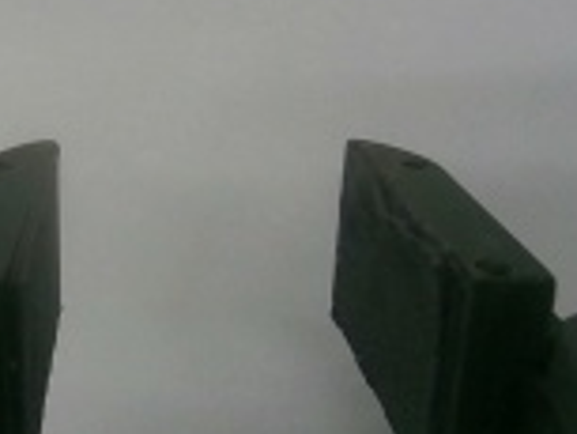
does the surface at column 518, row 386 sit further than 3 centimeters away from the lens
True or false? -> true
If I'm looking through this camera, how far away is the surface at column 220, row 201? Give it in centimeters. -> around 15.1 centimeters
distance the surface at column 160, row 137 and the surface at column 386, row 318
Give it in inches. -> around 3.4 inches
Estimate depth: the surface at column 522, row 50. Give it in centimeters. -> around 15.2 centimeters
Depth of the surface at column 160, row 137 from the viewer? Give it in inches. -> around 6.4 inches
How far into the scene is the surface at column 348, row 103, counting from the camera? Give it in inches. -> around 6.1 inches
